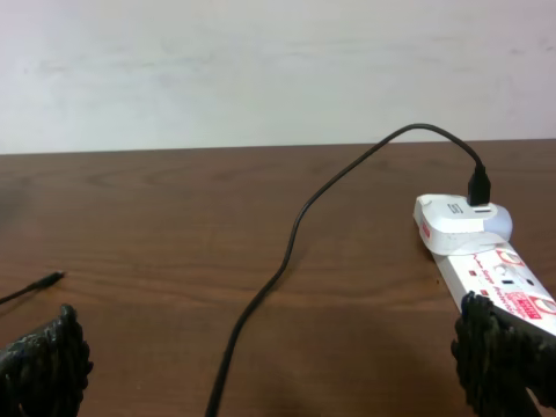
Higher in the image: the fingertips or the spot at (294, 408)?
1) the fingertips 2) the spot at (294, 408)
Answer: 1
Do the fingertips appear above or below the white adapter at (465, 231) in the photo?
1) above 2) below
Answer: 2
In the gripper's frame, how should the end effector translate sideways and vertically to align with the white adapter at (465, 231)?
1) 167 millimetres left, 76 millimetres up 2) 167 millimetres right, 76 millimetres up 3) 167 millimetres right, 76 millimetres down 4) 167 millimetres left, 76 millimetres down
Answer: 3
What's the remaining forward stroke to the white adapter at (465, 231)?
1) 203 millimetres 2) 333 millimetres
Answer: 1
